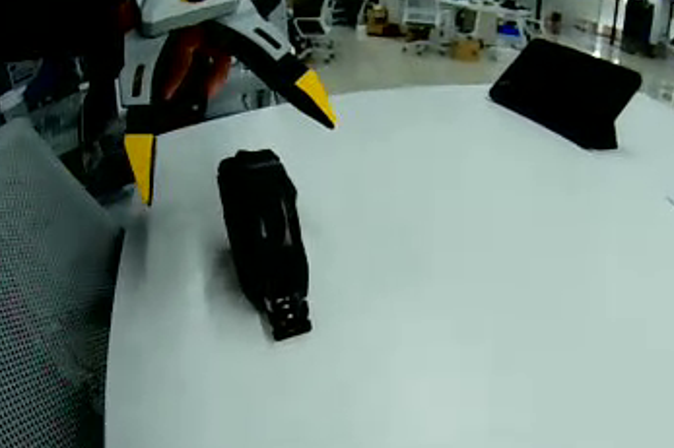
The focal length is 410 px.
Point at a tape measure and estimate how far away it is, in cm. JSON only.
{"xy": [265, 237], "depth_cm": 24.8}
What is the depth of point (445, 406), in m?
0.201
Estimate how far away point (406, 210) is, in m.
0.335
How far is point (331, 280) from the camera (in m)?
0.274
